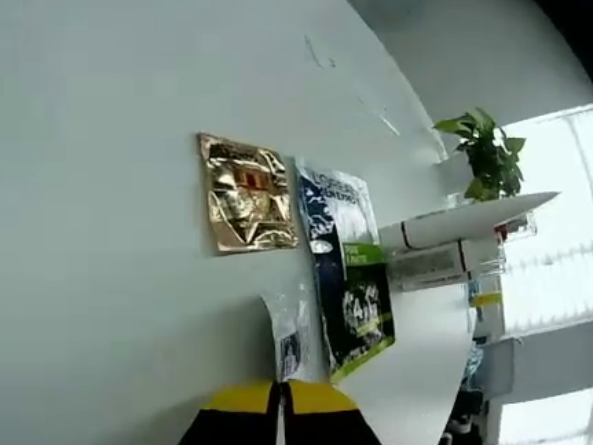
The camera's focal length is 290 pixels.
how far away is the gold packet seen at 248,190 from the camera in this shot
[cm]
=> 15.5cm.
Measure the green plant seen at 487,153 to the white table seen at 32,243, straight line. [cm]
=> 112.5cm.
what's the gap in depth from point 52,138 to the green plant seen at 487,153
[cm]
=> 76.9cm.
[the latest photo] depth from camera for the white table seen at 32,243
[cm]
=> 6.7cm.
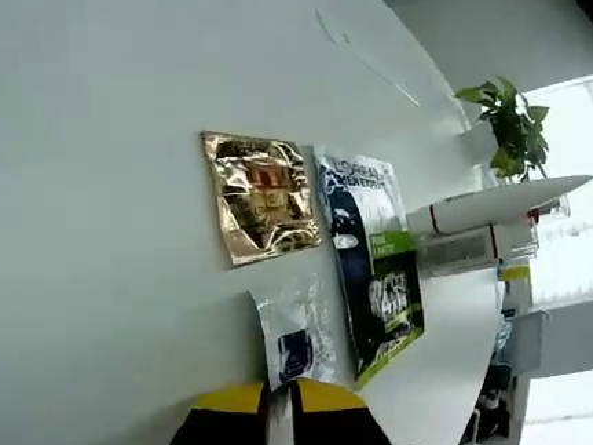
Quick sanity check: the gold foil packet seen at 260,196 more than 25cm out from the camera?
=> No.
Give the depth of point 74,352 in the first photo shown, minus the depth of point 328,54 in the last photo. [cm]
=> -18.0cm.
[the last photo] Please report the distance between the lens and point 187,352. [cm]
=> 9.7cm.
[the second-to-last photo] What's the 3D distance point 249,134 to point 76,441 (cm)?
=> 18.0cm.
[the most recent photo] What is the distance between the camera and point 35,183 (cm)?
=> 6.9cm.
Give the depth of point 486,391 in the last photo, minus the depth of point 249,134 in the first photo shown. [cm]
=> 116.7cm.
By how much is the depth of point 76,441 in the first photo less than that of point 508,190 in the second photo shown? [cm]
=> 12.5cm.
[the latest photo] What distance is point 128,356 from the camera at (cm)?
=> 8.0cm.
